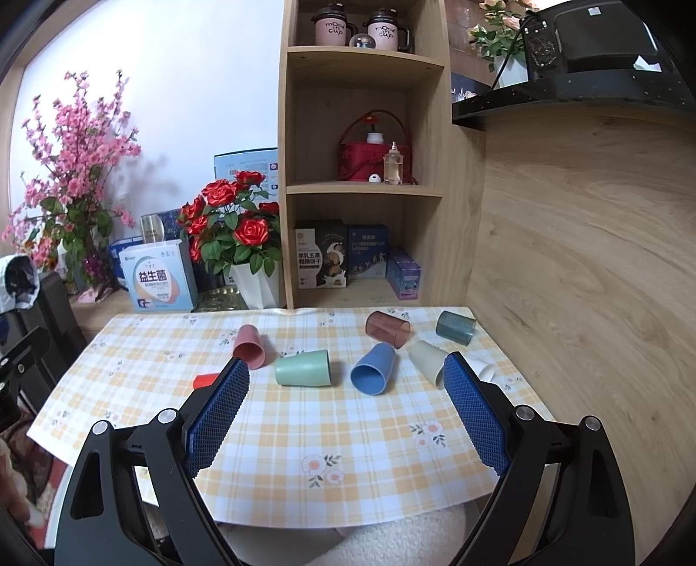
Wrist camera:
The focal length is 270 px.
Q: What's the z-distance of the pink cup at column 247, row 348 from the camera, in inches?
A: Approximately 22.5 in
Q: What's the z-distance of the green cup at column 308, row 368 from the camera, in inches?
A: Approximately 18.9 in
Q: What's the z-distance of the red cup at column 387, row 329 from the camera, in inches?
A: Approximately 24.1 in
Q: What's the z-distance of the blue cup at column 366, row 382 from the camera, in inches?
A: Approximately 20.0 in
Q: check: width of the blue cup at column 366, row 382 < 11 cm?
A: Yes
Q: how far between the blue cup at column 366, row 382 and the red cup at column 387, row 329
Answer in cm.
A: Approximately 15.0 cm
